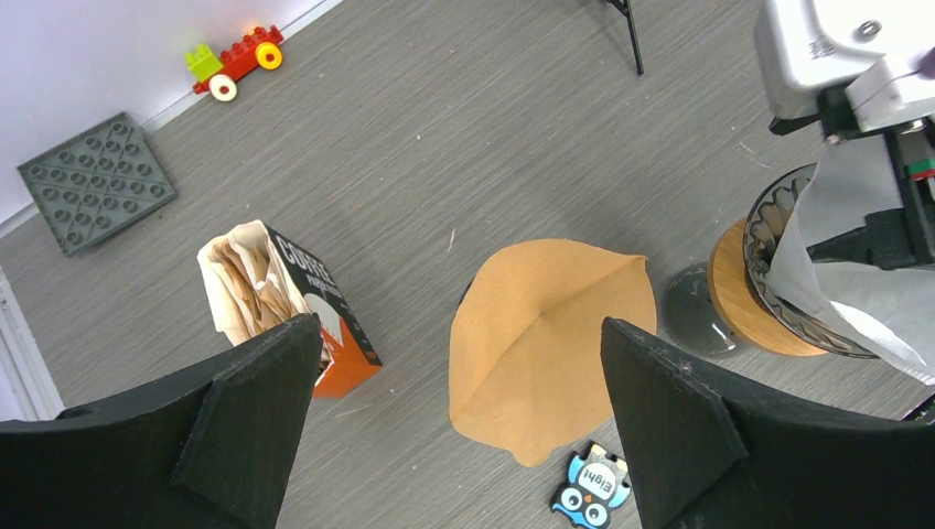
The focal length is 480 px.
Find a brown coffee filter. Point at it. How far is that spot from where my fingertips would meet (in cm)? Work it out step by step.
Where the fingertips would meet: pixel (459, 324), depth ~ 14.9 cm
Brown coffee filter: pixel (554, 283), depth ~ 26.6 cm
Ahead = object depth - fingertip depth = 26.6 - 14.9 = 11.7 cm
Right of the fingertips ~ 5.1 cm
Down from the fingertips ~ -0.9 cm
Total distance = sqrt(ahead**2 + right**2 + down**2) = sqrt(11.7**2 + 5.1**2 + (-0.9)**2) = 12.8 cm
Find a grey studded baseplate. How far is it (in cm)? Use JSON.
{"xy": [95, 181], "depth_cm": 52.9}
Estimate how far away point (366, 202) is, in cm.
50.9
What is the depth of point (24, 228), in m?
0.547
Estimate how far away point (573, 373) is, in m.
0.254
